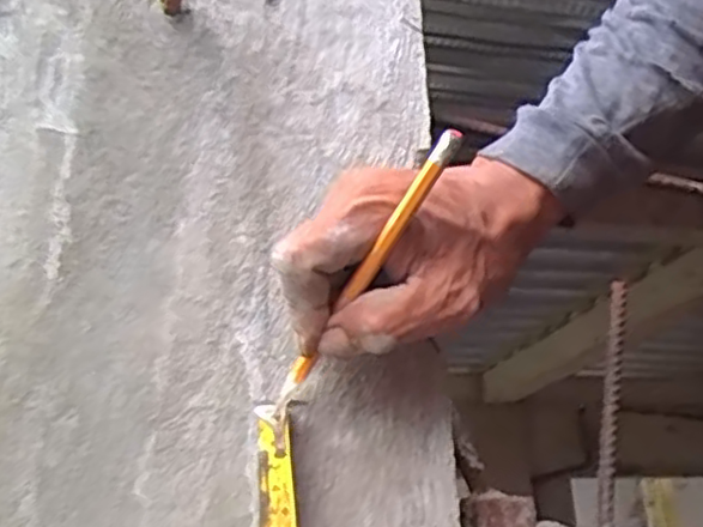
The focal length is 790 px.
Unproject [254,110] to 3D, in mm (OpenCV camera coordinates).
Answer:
(-56, -87, 451)

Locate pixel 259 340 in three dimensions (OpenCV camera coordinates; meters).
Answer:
(-0.047, 0.039, 0.402)

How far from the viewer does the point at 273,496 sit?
367mm

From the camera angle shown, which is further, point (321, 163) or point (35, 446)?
point (321, 163)

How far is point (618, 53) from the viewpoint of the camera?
404 mm

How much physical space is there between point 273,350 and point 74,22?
222 mm

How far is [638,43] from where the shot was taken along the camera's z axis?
0.401 meters

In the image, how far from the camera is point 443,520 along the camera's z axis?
0.389m

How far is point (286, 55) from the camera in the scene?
0.471m

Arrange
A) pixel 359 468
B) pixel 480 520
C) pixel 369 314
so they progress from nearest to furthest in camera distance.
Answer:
pixel 369 314 → pixel 359 468 → pixel 480 520

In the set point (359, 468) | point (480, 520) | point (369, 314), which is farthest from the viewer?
point (480, 520)

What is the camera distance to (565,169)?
381 millimetres

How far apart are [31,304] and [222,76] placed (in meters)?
0.169

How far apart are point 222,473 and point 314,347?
0.077m

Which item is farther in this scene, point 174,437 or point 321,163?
point 321,163

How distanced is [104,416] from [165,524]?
0.058m

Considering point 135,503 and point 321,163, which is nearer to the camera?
point 135,503

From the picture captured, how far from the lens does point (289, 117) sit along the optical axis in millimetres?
454

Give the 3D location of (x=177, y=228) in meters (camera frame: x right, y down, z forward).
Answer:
(-0.092, -0.019, 0.416)

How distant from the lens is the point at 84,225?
0.405m

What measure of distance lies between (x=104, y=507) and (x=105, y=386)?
5.6 cm

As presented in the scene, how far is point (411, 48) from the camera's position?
490 millimetres

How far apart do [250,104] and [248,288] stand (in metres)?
0.112
